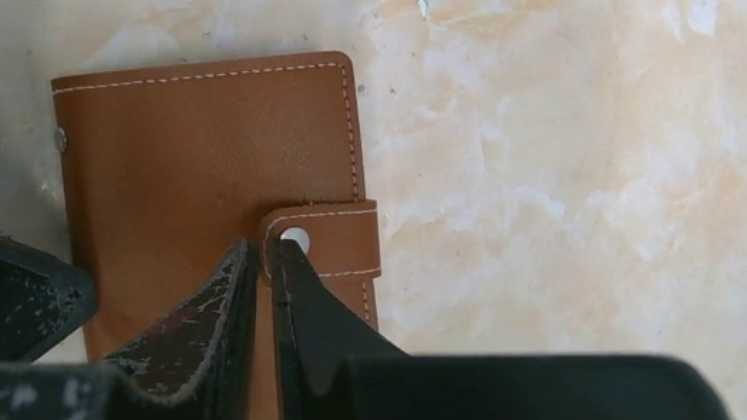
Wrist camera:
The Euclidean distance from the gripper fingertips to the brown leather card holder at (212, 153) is 30 mm.
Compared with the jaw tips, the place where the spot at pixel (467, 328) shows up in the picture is lower.
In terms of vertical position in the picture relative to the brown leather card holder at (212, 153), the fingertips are further down.
